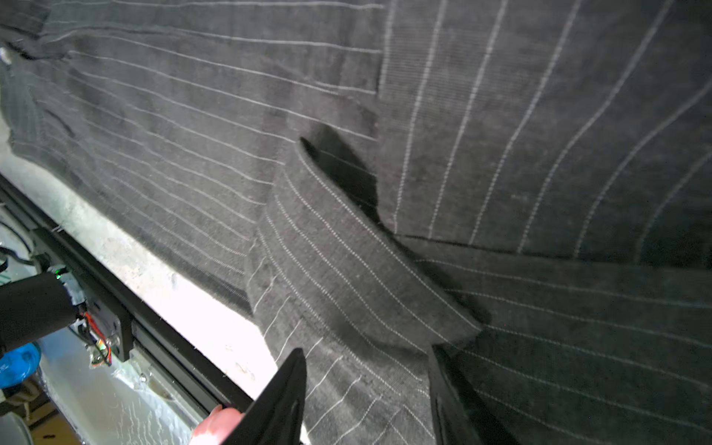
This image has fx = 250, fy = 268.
| claw alignment to the cloth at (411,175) | 1.6 cm to the right / 6.4 cm up |
| fingertip plane to the cloth | 1.3 cm |
